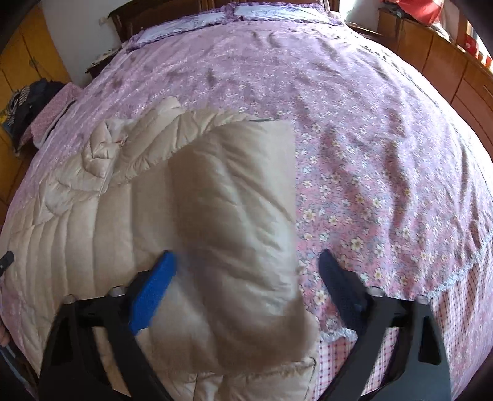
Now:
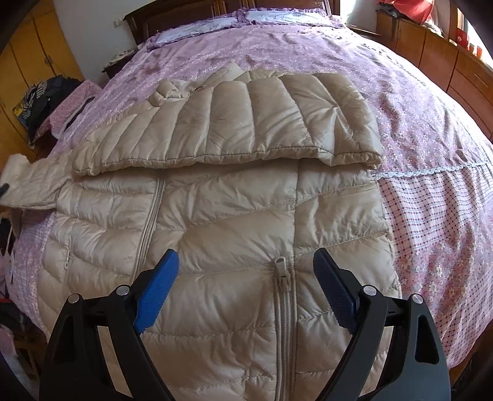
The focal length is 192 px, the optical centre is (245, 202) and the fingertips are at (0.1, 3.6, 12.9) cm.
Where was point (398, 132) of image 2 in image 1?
[402, 227]
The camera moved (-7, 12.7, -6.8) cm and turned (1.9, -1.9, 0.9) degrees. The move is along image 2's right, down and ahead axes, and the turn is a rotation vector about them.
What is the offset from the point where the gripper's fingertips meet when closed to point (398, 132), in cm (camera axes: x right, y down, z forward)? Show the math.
In image 1: (402, 227)
Lens distortion: too large to triangulate
Depth by eye ≈ 19.5 cm
Right of the camera ≈ 22.0 cm
Down from the camera ≈ -10.1 cm
From the fingertips = (right, down, depth) - fingertips = (22.0, -10.1, 19.5) - (0.1, 3.6, 12.9) = (21.9, -13.7, 6.6) cm
Would the fingertips close on that exact spot? no
